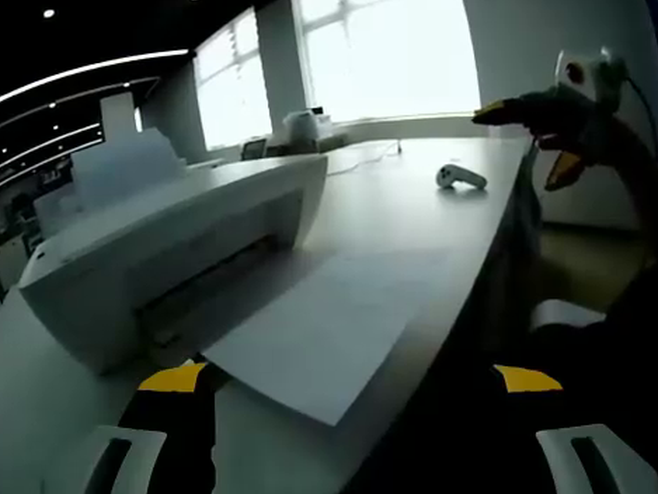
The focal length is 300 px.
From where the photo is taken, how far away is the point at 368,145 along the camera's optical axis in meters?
1.817

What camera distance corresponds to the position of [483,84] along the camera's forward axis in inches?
69.24

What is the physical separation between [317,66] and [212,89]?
2184mm

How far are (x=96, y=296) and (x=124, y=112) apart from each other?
6185mm

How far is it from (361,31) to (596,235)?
265.8 cm

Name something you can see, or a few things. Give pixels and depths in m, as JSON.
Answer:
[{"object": "worktop", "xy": [430, 211], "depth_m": 0.552}, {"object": "paper", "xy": [324, 323], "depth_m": 0.241}, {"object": "printer", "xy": [170, 239], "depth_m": 0.256}]

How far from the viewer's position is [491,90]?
5.707 ft

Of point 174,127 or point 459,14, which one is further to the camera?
point 174,127

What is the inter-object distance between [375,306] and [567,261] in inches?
73.28

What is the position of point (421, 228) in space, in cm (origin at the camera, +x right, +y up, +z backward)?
(15.7, 3.2, -48.9)

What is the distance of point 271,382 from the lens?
0.611 feet

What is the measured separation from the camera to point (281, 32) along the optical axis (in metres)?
2.658

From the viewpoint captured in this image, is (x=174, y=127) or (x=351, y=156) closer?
(x=351, y=156)

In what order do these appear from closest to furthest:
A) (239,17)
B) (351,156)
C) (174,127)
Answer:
1. (351,156)
2. (239,17)
3. (174,127)

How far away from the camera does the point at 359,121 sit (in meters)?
2.637

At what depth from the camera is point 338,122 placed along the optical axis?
9.245 feet

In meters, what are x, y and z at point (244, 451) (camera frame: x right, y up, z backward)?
(-0.063, -0.150, -0.174)

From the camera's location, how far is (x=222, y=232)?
380 millimetres
